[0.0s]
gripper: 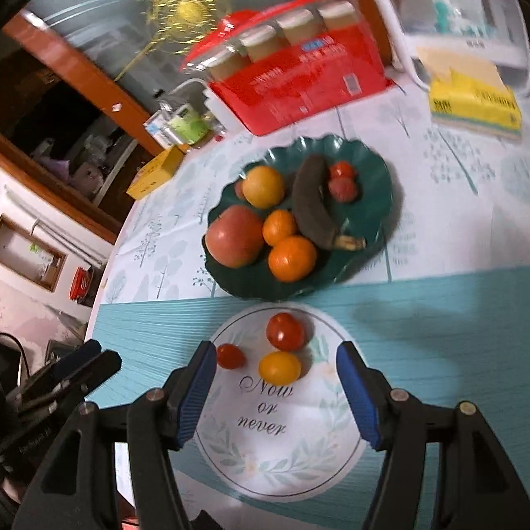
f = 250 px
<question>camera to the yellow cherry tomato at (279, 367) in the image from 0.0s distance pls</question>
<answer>approximately 19.6 cm</answer>
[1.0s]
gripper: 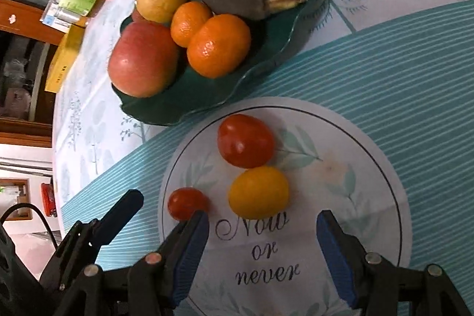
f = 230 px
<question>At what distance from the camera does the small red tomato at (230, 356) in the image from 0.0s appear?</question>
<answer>approximately 23.1 cm</answer>
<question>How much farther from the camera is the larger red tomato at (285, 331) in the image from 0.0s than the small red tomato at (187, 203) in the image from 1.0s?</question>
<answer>6.2 cm</answer>
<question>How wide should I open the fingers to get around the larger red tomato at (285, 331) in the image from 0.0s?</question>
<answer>approximately 3.8 cm</answer>
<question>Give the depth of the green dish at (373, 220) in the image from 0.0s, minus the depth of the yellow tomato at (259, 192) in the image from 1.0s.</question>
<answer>9.6 cm</answer>
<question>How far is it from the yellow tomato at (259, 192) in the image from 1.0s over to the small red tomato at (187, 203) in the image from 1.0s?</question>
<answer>approximately 5.8 cm</answer>
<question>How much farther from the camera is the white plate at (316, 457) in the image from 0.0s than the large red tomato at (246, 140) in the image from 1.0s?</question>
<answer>4.5 cm</answer>
